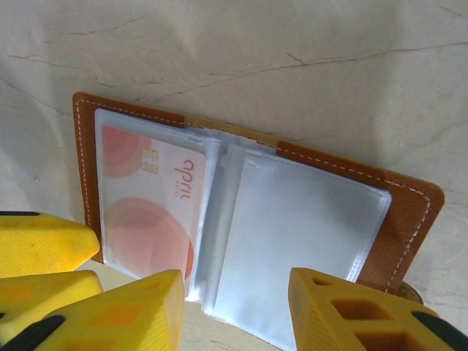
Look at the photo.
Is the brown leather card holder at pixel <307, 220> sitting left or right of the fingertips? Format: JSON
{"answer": "right"}
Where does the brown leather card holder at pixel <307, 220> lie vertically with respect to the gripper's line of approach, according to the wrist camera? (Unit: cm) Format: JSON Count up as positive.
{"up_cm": 0.7}
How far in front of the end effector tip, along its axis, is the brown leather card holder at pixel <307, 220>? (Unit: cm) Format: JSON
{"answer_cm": 2.6}
